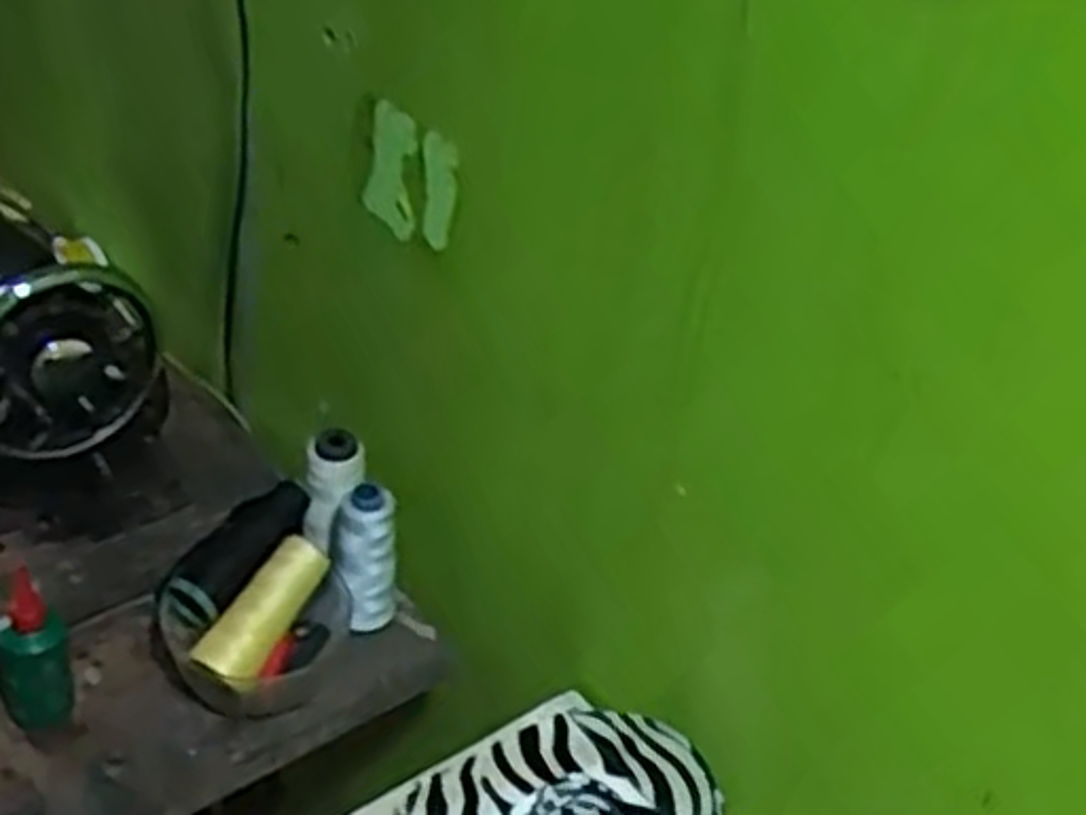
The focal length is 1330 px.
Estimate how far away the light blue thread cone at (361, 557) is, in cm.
91.0
